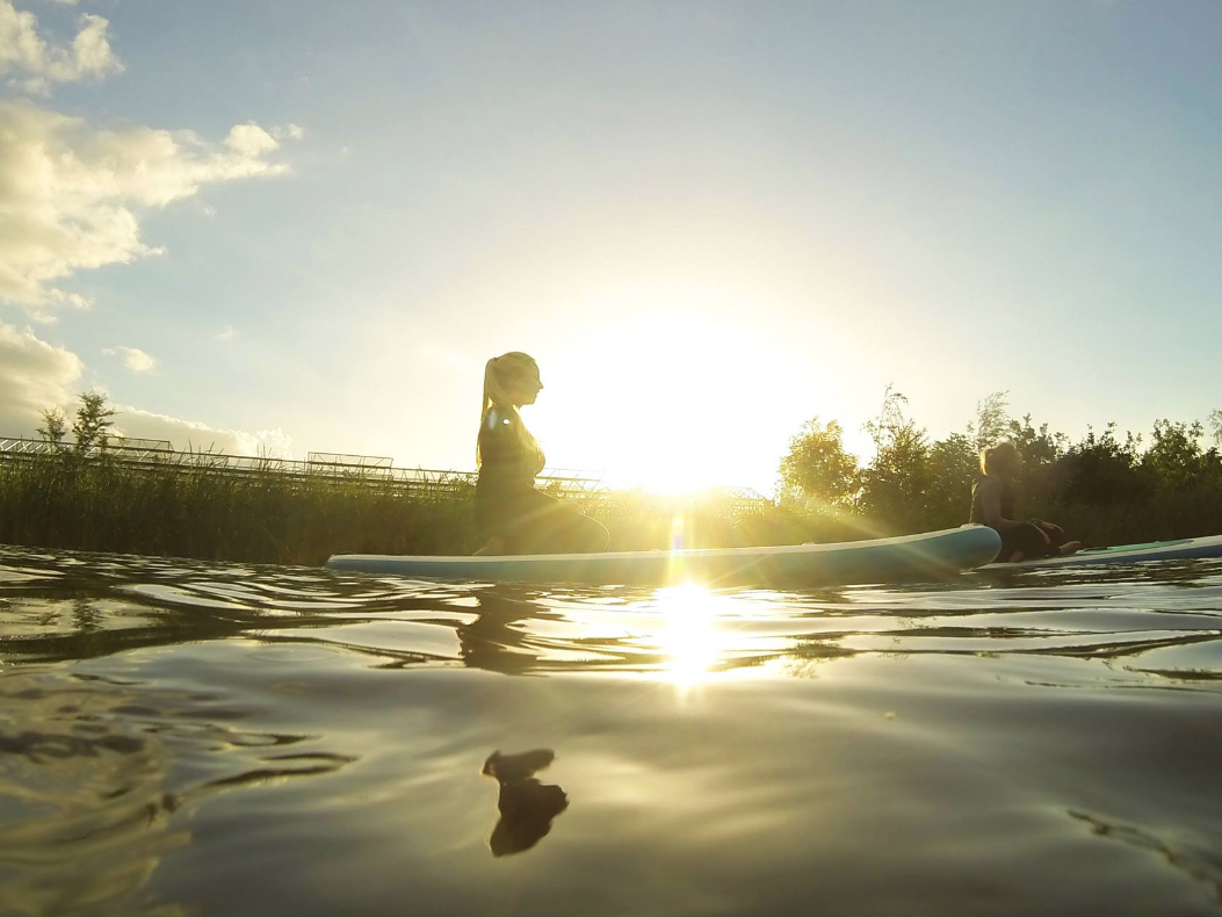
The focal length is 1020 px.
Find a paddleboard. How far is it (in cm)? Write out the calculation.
Location: (718, 565)
Opposite edges: (327, 565), (999, 548)
Apparent size = √((999 - 327)² + (565 - 548)²) = 672 px
Actual size ≈ 318.8 cm
Depth = focal length · actual size / apparent size = 1020 · 318.8 / 672 = 483.9 cm
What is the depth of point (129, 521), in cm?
700.8
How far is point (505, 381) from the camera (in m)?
5.130
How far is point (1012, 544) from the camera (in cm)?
657.9
